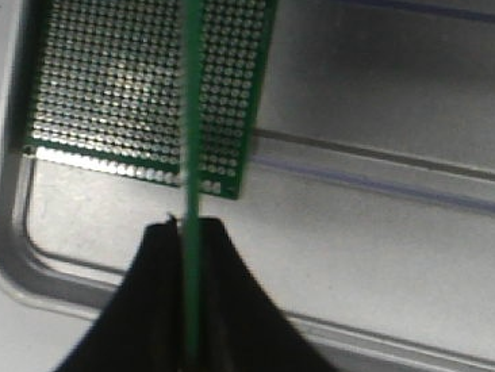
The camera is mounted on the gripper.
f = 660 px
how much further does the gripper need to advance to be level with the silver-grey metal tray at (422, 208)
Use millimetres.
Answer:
48 mm.
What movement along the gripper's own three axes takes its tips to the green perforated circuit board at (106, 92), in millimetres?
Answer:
22 mm left / 7 mm up / 70 mm forward.
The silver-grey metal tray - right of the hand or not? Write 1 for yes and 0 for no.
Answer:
1
